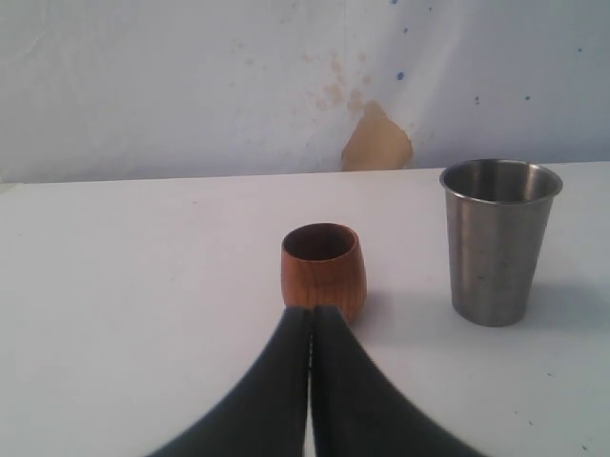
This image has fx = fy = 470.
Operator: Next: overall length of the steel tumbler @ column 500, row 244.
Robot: 14.1 cm
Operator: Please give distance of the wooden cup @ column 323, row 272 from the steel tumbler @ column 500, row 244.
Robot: 13.7 cm
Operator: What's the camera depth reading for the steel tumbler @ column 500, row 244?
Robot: 35.2 cm
